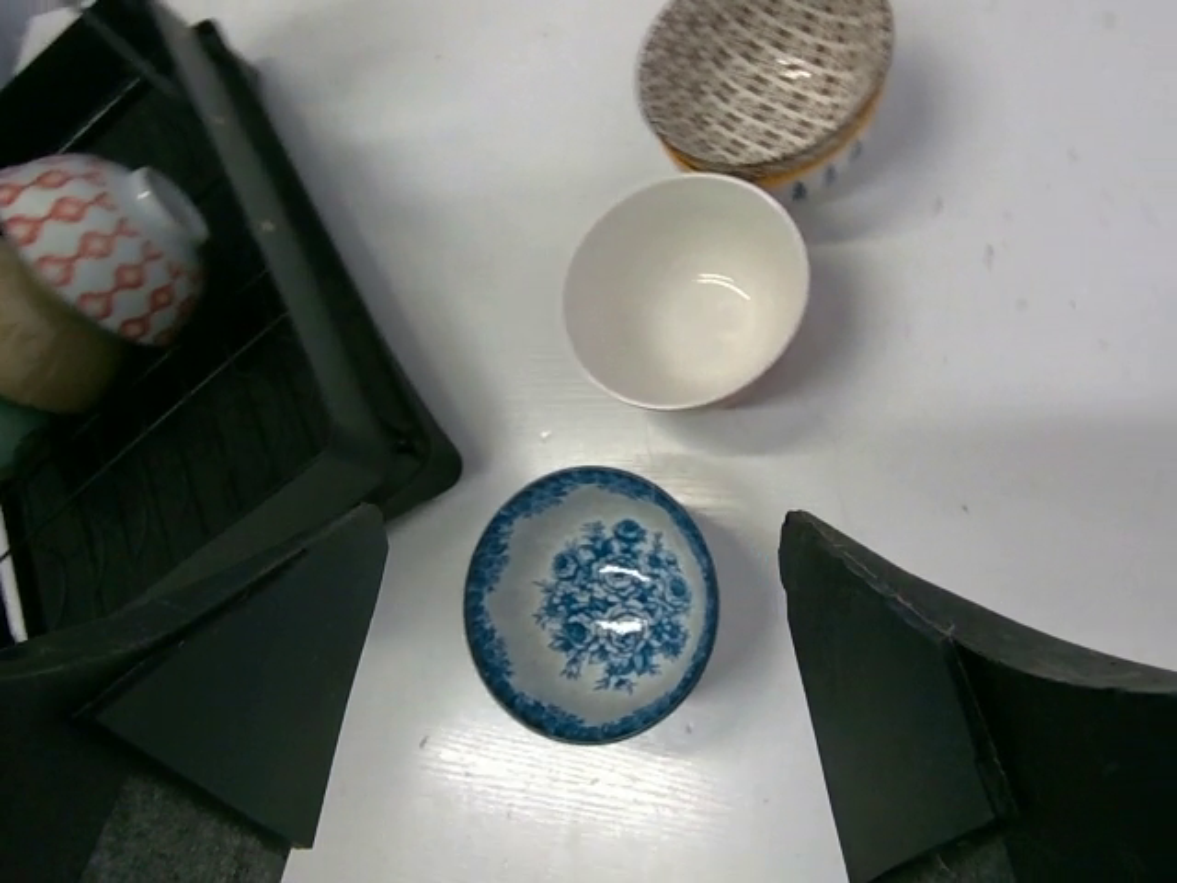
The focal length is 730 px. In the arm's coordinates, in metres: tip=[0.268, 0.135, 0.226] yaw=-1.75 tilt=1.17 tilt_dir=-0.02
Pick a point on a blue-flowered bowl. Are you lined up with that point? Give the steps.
Blue-flowered bowl: at (591, 580)
Spot straight below the gripper: (760, 587)
Offset right in the image ~ -0.081 m
Offset up in the image ~ 0.005 m
Image right, in the arm's axes = (cos(yaw), sin(yaw)) = (cos(-1.75), sin(-1.75)) = (-0.178, -0.984)
Image up, in the arm's axes = (-sin(yaw), cos(yaw)) = (0.984, -0.178)
Move = offset right * image right + offset up * image up = -0.081 * (-0.178, -0.984) + 0.005 * (0.984, -0.178) = (0.019, 0.079) m
Goal = tip + move = (0.268, 0.135) + (0.019, 0.079) = (0.287, 0.214) m
Length of the move = sqrt(0.019**2 + 0.079**2) = 0.081 m
Lined up (within 0.02 m)? 0.081 >= 0.02, so no
